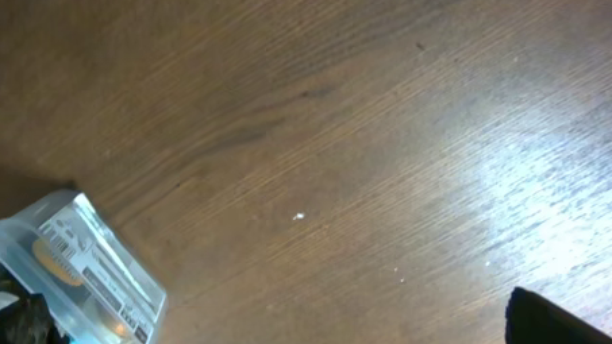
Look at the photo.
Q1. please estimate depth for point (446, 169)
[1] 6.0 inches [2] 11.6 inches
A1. 2

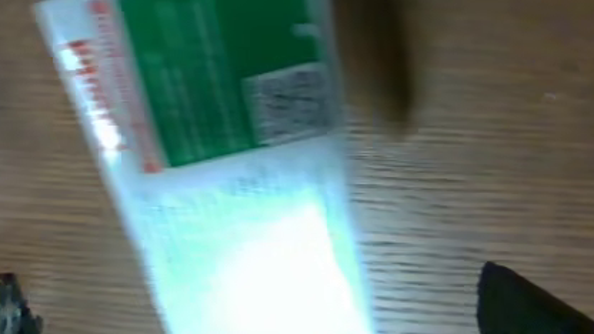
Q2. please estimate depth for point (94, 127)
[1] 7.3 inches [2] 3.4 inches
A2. 2

